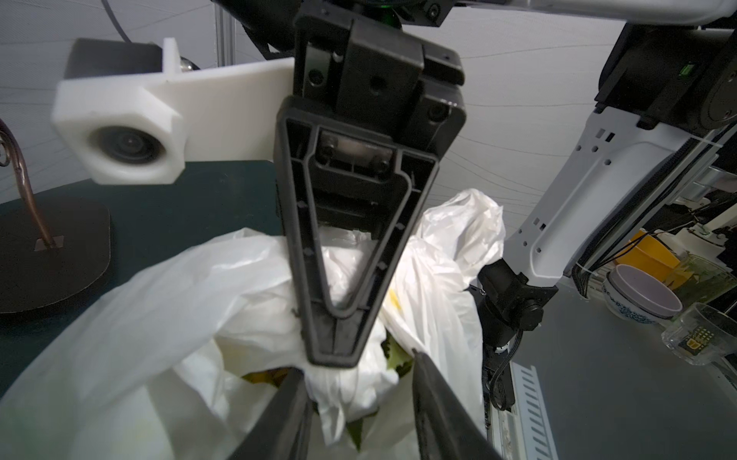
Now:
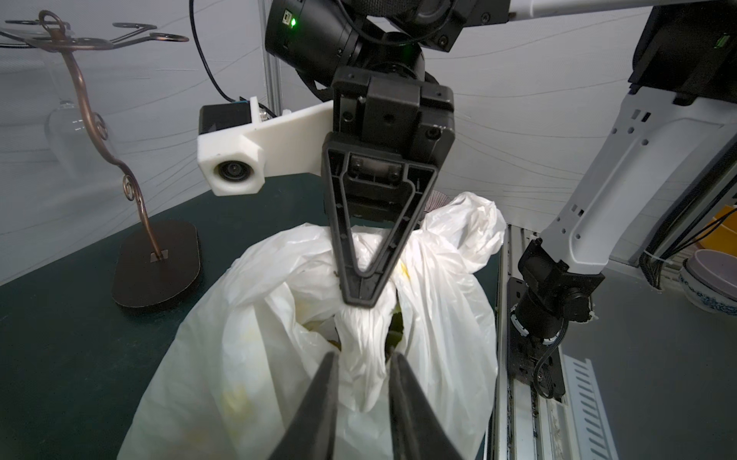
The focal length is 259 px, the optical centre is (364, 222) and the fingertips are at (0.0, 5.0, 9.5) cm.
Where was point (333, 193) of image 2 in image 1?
[293, 184]
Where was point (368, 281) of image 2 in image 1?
[347, 323]
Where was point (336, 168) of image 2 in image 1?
[297, 147]
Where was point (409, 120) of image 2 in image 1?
[407, 90]
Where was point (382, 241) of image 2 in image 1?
[364, 259]
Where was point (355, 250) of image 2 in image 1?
[326, 273]
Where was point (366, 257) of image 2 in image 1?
[343, 283]
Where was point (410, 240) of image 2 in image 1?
[403, 256]
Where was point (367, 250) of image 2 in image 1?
[342, 272]
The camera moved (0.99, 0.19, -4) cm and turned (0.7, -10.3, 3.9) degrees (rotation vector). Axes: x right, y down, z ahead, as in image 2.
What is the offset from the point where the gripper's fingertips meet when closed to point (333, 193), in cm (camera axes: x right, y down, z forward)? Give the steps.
In image 1: (293, 184)
Lens distortion: small
With the camera's turn undone = (293, 184) rotated by (-0.7, 10.3, -3.9) degrees = (339, 192)
Parallax in x = 339 - 333 = 6 px, too small to triangulate
Depth ≈ 14.2 cm
Right of the camera = (x - centre x) * depth / focal length = (333 - 364) * 14.2 / 259 = -1.7 cm
Down from the camera = (y - centre y) * depth / focal length = (193 - 222) * 14.2 / 259 = -1.6 cm
Offset = (right, down, depth) - fingertips = (-1.7, -1.6, 14.2) - (0.0, 5.0, 9.5) = (-1.7, -6.6, 4.7) cm
Would closing now pinch that exact spot? no
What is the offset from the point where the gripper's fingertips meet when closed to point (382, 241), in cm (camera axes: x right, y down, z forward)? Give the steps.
In image 1: (364, 259)
Lens distortion: small
With the camera's turn undone = (364, 259) rotated by (-0.7, 10.3, -3.9) degrees = (414, 261)
Parallax in x = 414 - 382 = 32 px
Pixels from centre = 414 - 364 = 50 px
Depth = (focal length * move right - pixels from centre * move ahead) / parallax = (259 * 0.99 - 50 * (-4)) / 32 = (256.41 - (-200)) / 32 = 456.41 / 32 = 14.3 cm
Right of the camera = (x - centre x) * depth / focal length = (382 - 364) * 14.3 / 259 = 1.0 cm
Down from the camera = (y - centre y) * depth / focal length = (241 - 222) * 14.3 / 259 = 1.0 cm
Offset = (right, down, depth) - fingertips = (1.0, 1.0, 14.3) - (0.0, 5.0, 9.5) = (1.0, -4.0, 4.8) cm
Would closing now pinch that exact spot? no
